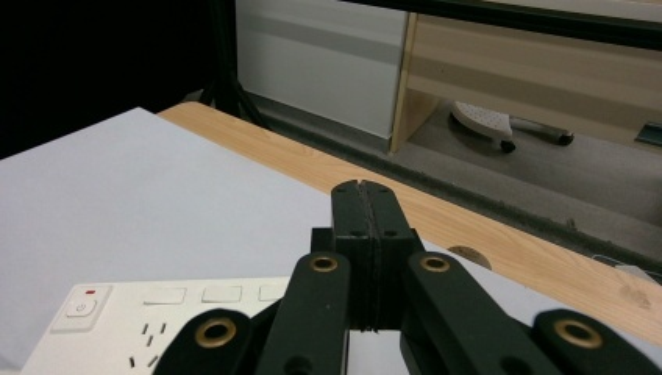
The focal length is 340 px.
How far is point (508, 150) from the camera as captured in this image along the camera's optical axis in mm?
1645

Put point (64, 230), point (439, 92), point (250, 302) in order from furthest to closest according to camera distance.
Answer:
point (439, 92) > point (64, 230) > point (250, 302)

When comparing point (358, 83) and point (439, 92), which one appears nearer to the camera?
point (439, 92)

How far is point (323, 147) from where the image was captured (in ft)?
5.410

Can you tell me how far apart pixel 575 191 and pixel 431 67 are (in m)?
0.813

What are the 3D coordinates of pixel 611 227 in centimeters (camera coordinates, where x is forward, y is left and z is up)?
(126.2, -105.3, -15.1)

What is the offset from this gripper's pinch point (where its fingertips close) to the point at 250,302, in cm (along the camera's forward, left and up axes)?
(14.8, 7.0, -8.2)

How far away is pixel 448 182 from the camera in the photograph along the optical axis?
1.457 metres

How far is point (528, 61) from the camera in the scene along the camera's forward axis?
1114mm

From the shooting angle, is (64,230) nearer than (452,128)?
Yes

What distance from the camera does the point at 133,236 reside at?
34.2 cm

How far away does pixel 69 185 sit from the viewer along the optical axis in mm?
403

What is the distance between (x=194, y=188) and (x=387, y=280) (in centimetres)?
37.0

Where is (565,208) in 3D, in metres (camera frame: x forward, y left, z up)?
(1.338, -0.935, -0.085)

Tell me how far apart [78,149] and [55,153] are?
27mm

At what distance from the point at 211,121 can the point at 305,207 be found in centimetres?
29.0

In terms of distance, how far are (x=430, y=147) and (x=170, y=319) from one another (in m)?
1.570

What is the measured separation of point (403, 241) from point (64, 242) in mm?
381

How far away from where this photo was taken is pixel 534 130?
182.6 centimetres

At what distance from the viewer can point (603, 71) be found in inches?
40.08

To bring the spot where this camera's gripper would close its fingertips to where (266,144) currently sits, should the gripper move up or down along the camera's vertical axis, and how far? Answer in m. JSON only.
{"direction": "up", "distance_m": 0.072}

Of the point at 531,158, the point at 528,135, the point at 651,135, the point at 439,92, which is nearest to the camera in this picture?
the point at 651,135

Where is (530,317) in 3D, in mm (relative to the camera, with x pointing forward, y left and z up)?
(282, -167, -109)

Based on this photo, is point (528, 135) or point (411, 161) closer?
point (411, 161)

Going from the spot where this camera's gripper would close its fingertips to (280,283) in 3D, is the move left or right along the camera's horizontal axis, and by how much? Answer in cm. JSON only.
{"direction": "left", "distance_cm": 4.9}

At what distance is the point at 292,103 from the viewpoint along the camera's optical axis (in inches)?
68.63

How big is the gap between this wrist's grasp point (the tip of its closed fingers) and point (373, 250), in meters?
0.035
